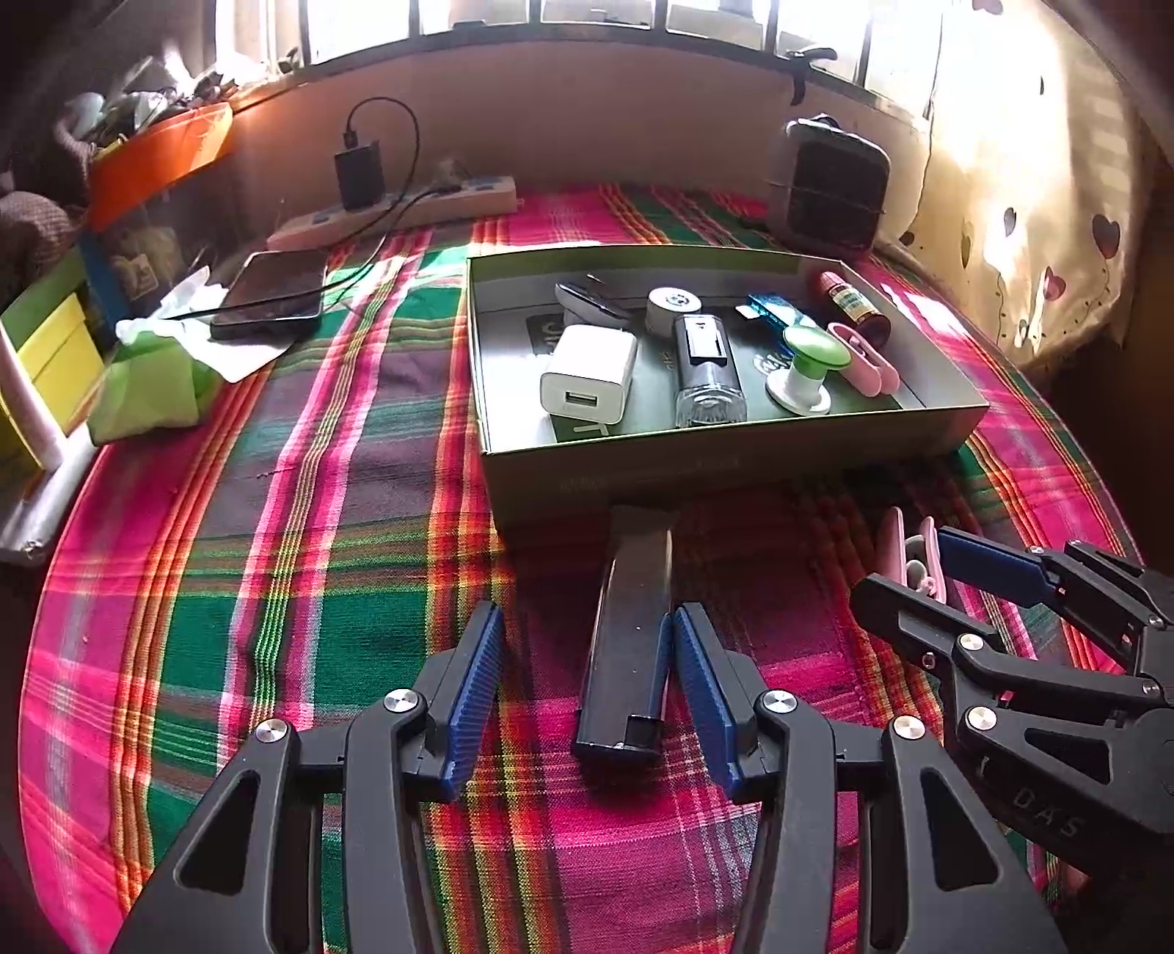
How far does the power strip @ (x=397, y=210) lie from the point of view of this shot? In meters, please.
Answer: 0.334m.
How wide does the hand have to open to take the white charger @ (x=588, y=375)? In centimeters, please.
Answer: 3.2cm.
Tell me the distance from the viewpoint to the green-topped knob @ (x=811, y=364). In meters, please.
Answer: 0.174m.
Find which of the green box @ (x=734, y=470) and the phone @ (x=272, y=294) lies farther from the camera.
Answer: The phone.
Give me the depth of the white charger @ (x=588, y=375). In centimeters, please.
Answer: 16.3cm.
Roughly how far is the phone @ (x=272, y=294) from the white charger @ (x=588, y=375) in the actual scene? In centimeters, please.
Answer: 23.5cm.
